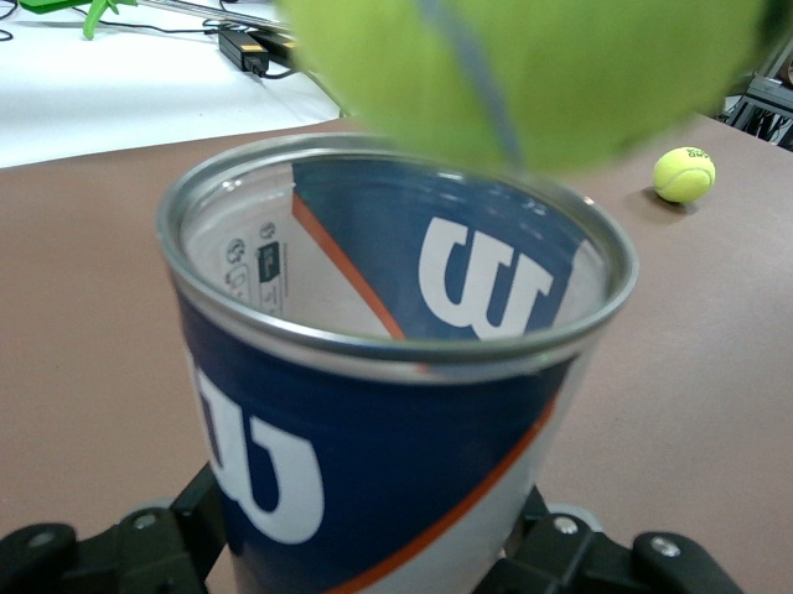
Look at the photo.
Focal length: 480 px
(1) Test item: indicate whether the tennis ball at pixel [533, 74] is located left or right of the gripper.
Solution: My answer: right.
